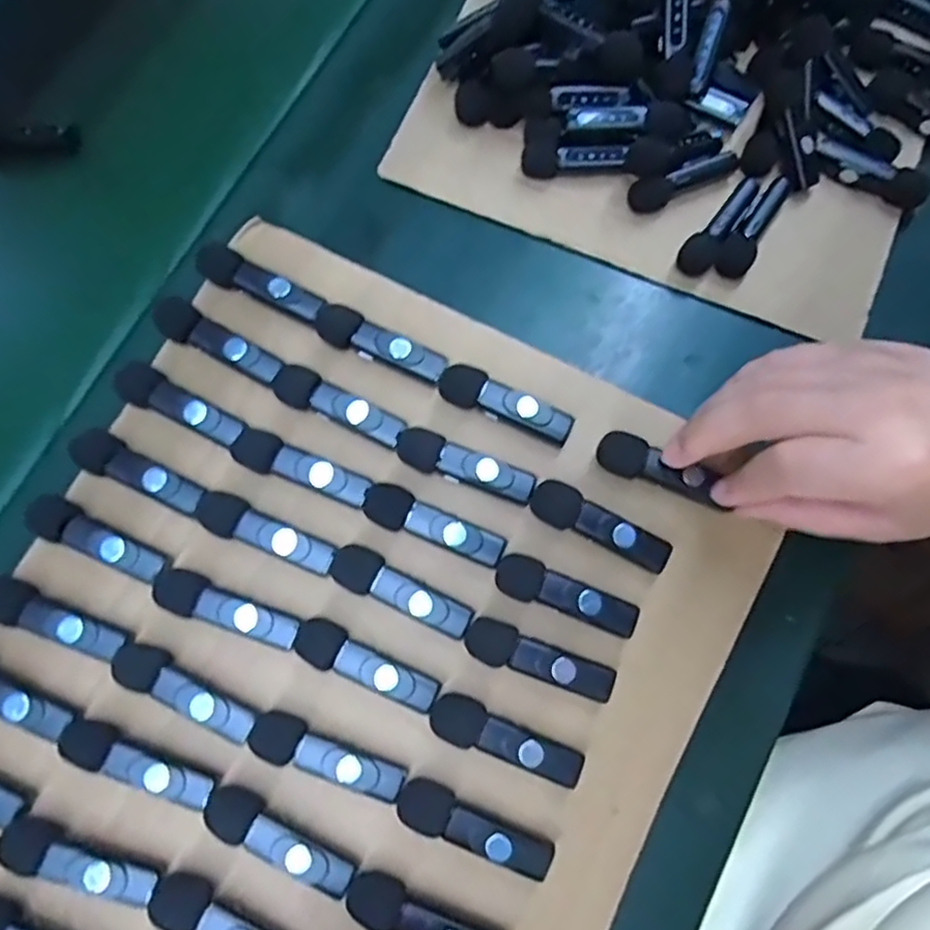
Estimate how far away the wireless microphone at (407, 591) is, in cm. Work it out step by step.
Edge pixels: (334, 557), (469, 625)
Actual size across the view ≈ 6.6 cm
Apparent size = √((469 − 334)² + (625 − 557)²) = 151 px
Focal length ≈ 670 px
Depth = focal length × actual size / apparent size = 670 × 6.6 / 151 = 29.3 cm
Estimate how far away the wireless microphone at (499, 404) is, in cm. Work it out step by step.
Edge pixels: (439, 376), (571, 429)
Actual size across the view ≈ 6.7 cm
Apparent size = √((571 − 439)² + (429 − 376)²) = 142 px
Depth = focal length × actual size / apparent size = 670 × 6.7 / 142 = 31.6 cm
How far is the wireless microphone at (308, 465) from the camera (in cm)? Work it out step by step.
Edge pixels: (233, 442), (365, 497)
Actual size across the view ≈ 6.5 cm
Apparent size = √((365 − 233)² + (497 − 442)²) = 143 px
Depth = focal length × actual size / apparent size = 670 × 6.5 / 143 = 30.5 cm
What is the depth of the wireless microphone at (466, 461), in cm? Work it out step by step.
Edge pixels: (396, 438), (531, 495)
Actual size across the view ≈ 6.7 cm
Apparent size = √((531 − 396)² + (495 − 438)²) = 147 px
Depth = focal length × actual size / apparent size = 670 × 6.7 / 147 = 30.5 cm
